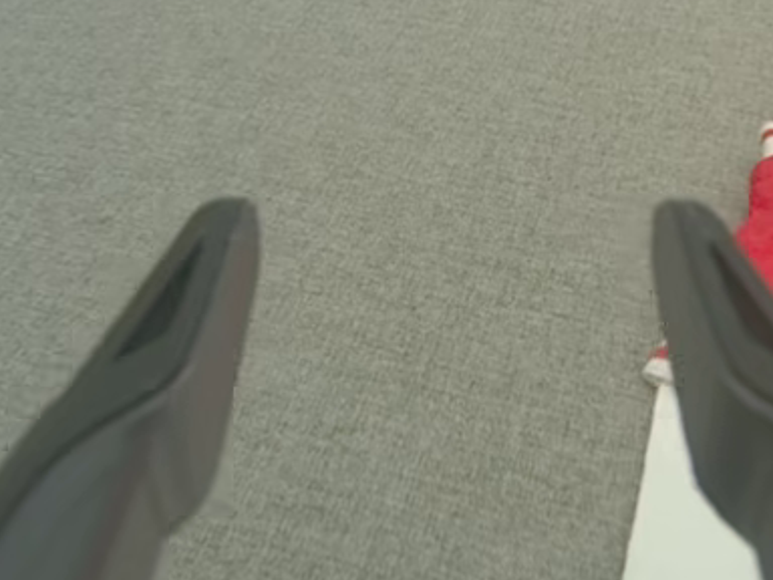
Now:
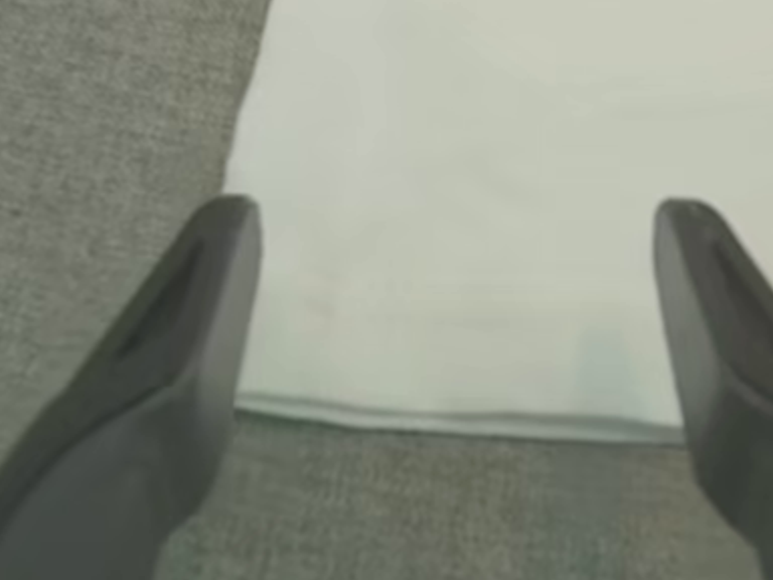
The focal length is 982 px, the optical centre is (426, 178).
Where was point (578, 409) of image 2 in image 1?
out of view
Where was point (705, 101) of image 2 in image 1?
out of view
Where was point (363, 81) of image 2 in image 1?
out of view
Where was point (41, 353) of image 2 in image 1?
out of view
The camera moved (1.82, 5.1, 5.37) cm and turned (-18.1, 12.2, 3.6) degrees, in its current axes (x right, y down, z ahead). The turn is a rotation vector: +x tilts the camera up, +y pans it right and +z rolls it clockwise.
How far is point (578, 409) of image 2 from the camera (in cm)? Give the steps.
Same point in image 1: out of view, so can't triangulate
Estimated depth: about 12.3 cm
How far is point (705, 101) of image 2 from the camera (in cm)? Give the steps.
Same point in image 1: out of view, so can't triangulate
Estimated depth: about 14.2 cm
